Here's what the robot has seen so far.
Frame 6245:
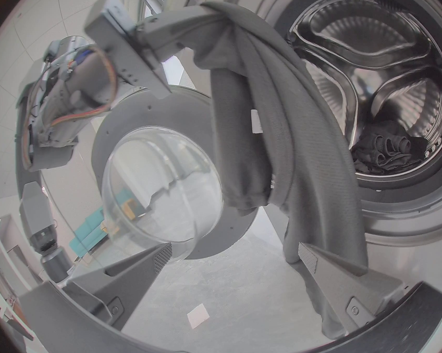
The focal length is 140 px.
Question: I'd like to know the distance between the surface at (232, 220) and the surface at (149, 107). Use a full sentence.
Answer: The vector from the surface at (232, 220) to the surface at (149, 107) has a length of 29.2 centimeters.

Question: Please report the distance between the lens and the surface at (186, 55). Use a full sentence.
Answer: In camera coordinates, the surface at (186, 55) has a depth of 24.0 centimeters.

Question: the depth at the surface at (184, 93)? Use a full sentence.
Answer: The camera's distance to the surface at (184, 93) comes out to 21.8 centimeters.

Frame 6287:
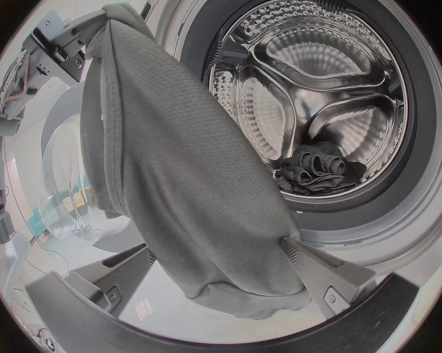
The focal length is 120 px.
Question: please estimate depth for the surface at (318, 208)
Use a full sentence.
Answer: The camera sees the surface at (318, 208) at a depth of 14.2 centimeters.

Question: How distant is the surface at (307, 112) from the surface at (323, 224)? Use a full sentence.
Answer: The vector from the surface at (323, 224) to the surface at (307, 112) has a length of 29.8 centimeters.

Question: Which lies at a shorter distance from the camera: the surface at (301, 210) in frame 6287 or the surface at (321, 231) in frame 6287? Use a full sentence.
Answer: Between the surface at (321, 231) in frame 6287 and the surface at (301, 210) in frame 6287, the nearer to the camera turns out to be the surface at (321, 231) in frame 6287.

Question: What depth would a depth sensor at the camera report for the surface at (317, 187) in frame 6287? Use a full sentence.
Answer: The camera is separated from the surface at (317, 187) in frame 6287 by 16.6 centimeters.

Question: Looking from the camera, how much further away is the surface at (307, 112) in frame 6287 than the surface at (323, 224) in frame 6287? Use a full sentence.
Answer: Compared with the surface at (323, 224) in frame 6287, the surface at (307, 112) in frame 6287 is farther from the lens by 15.6 centimeters.

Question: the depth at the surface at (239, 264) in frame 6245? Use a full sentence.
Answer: The surface at (239, 264) in frame 6245 has a depth from the camera of 53.3 centimeters.

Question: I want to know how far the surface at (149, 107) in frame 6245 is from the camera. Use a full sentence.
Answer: The depth of the surface at (149, 107) in frame 6245 is 22.9 centimeters.

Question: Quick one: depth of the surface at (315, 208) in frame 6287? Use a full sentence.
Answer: The surface at (315, 208) in frame 6287 sits 14.5 centimeters from the camera.

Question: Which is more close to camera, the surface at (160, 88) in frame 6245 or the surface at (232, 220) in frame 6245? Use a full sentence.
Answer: Comparing the surface at (160, 88) in frame 6245 with the surface at (232, 220) in frame 6245, the nearer to the camera is the surface at (160, 88) in frame 6245.

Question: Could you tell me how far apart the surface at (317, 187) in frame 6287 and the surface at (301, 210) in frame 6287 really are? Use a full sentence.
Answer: The 3D distance between the surface at (317, 187) in frame 6287 and the surface at (301, 210) in frame 6287 comes to 4.8 centimeters.

